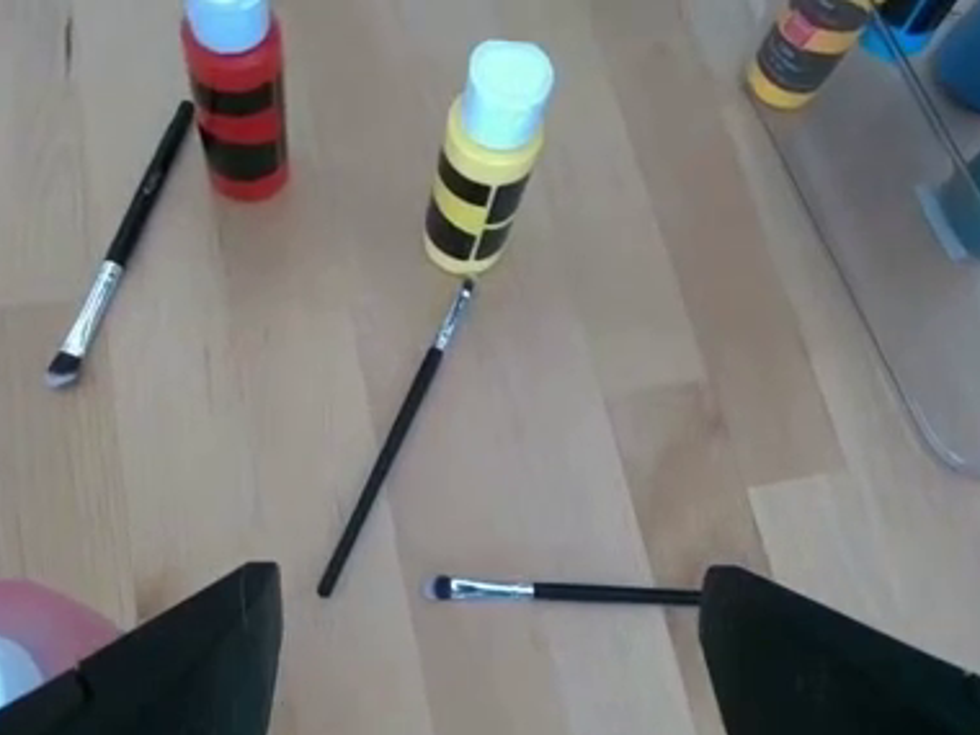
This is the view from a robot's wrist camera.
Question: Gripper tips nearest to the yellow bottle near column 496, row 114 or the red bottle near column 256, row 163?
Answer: The yellow bottle

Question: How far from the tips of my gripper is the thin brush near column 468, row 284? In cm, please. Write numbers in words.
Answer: Twenty-five centimetres

